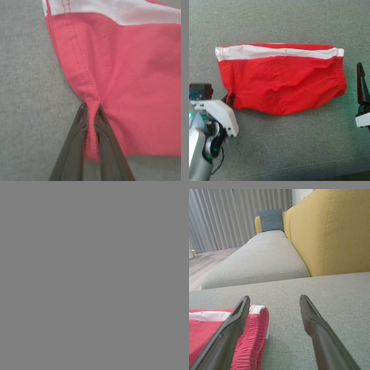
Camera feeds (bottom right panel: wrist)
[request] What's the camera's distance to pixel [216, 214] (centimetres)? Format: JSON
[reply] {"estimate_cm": 335.1}
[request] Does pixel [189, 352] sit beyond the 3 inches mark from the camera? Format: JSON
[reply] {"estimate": true}
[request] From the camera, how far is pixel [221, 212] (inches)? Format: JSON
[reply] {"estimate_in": 131.7}
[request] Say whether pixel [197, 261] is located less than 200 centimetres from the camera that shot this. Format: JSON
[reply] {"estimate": false}
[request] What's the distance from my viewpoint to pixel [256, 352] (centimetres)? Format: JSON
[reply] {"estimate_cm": 14.4}
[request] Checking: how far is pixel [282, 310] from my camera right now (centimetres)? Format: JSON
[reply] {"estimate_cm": 25.3}
